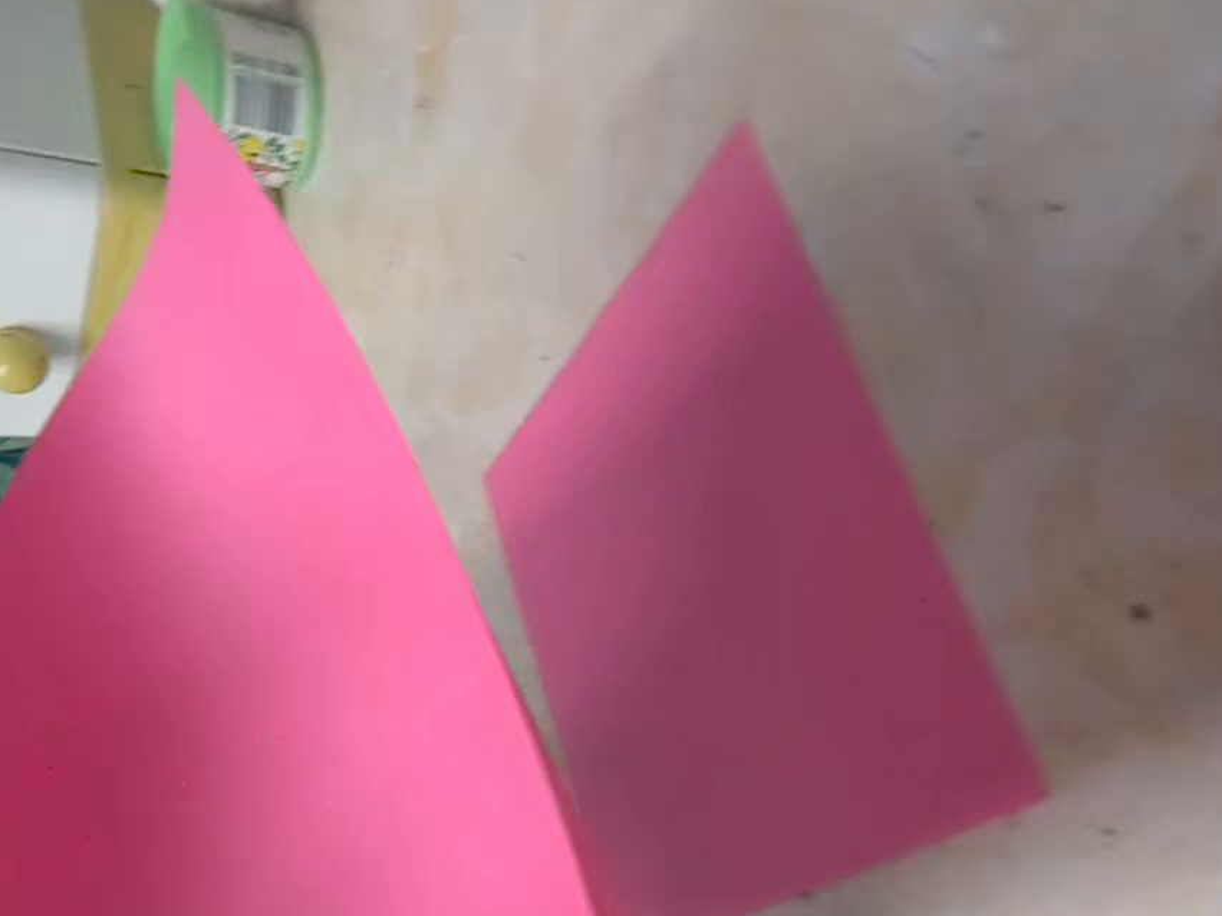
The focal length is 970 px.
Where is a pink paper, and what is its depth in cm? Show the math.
Position in the image: (789, 730)
Edges: (597, 320), (847, 876)
Size in the image = √((847 − 597)² + (876 − 320)²) = 610 px
Real size ≈ 14.3 cm
Distance from the camera = focal length × real size / size in the image = 970 × 14.3 / 610 = 22.7 cm
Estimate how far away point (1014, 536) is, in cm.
16.5
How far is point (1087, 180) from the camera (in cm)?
15.1
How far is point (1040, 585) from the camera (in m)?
0.161
